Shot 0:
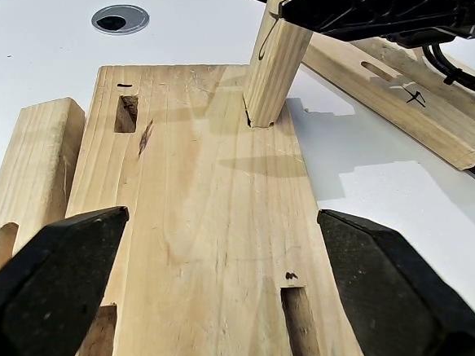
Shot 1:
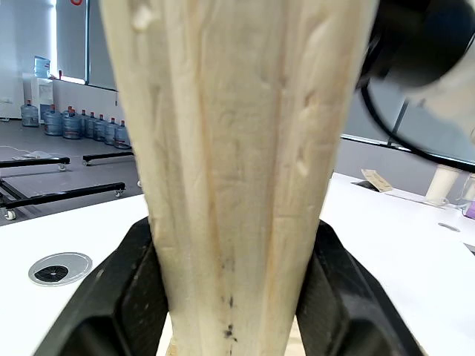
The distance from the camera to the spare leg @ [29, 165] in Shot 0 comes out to 14.8 centimeters.
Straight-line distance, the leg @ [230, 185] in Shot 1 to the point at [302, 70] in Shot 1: 2.8 centimeters.
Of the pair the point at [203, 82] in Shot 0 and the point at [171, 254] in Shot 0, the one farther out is the point at [203, 82] in Shot 0.
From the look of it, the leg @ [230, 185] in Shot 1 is 5.3 centimeters from the camera.
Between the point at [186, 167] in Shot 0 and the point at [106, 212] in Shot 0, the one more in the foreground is the point at [106, 212] in Shot 0.
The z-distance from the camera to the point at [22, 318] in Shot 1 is 19.4 centimeters.
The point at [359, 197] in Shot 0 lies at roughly 18.7 centimeters from the camera.
